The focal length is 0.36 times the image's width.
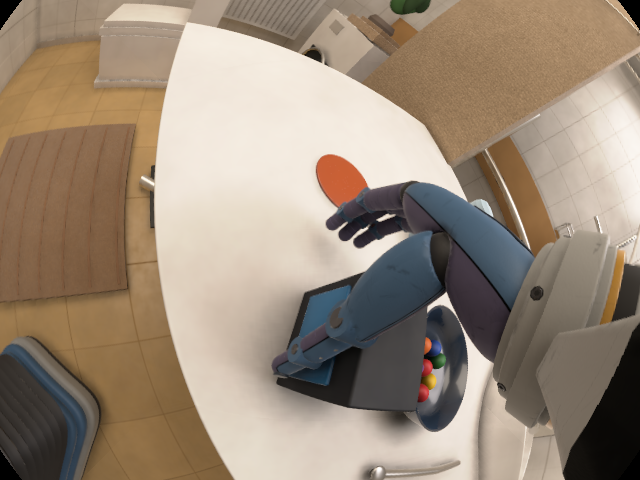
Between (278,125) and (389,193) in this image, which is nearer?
(389,193)

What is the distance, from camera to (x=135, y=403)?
49.9cm

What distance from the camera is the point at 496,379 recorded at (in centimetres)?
5.0

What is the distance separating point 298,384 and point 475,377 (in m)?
0.495

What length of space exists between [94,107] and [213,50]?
1245 millimetres

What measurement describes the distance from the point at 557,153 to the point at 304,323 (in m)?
1.808

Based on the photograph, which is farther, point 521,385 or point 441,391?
point 441,391

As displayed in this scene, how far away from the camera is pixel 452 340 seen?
0.959ft

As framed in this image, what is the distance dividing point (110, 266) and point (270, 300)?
864 mm

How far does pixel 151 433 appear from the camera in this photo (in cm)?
47.6

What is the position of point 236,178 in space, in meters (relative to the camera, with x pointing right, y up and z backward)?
(-0.083, 0.061, -0.214)

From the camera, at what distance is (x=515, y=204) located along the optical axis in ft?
3.750

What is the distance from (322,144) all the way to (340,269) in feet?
0.617

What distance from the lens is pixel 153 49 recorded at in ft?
2.393

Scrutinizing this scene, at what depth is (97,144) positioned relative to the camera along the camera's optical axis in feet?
2.191

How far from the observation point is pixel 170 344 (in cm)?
68.6

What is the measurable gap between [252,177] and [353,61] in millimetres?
1231

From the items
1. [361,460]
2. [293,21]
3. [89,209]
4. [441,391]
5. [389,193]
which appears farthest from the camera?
[293,21]

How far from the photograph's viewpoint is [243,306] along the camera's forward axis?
6.90 inches

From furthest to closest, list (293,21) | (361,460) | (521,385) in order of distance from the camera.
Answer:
(293,21) > (361,460) > (521,385)

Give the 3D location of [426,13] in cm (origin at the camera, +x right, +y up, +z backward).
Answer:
(101.7, 216.3, -126.1)

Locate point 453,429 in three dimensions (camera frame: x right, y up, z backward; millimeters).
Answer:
(251, -356, -277)
